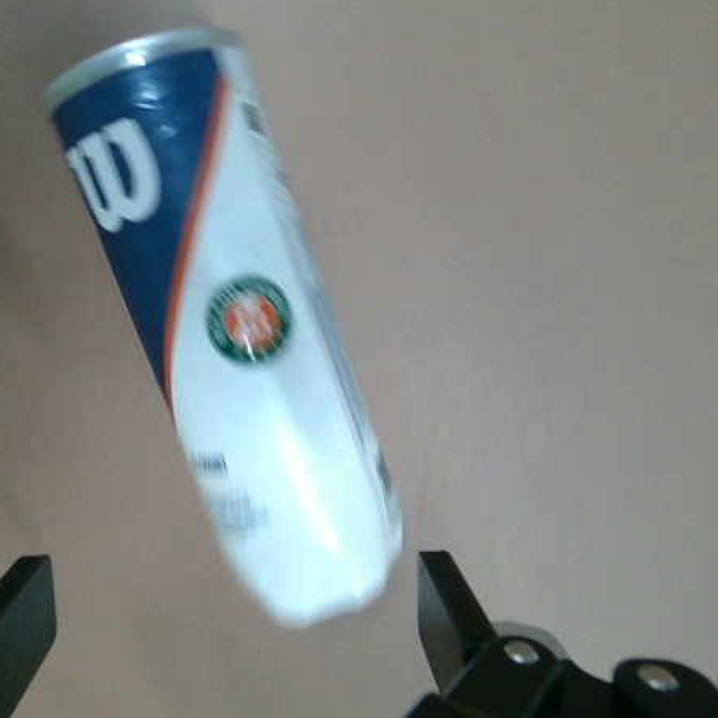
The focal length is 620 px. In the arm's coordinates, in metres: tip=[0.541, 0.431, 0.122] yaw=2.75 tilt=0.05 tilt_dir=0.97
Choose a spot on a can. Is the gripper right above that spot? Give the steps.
Can: at (157, 117)
Going straight down, the gripper lands at: (244, 498)
Gap right in the picture ≈ -0.024 m
Gap up in the picture ≈ 0.120 m
Picture right, in the arm's axes = (cos(yaw), sin(yaw)) = (cos(2.75), sin(2.75)) = (-0.924, 0.382)
Picture up, in the arm's axes = (-sin(yaw), cos(yaw)) = (-0.382, -0.924)
Move = gap right × picture right + gap up × picture up = -0.024 × (-0.924, 0.382) + 0.120 × (-0.382, -0.924) = (-0.024, -0.120) m
Target = tip + move = (0.541, 0.431) + (-0.024, -0.120) = (0.517, 0.311) m
Length of the move = √((-0.024)² + (-0.120)²) = 0.122 m
Lined up (within 0.02 m)? 0.122 ≥ 0.02, so no
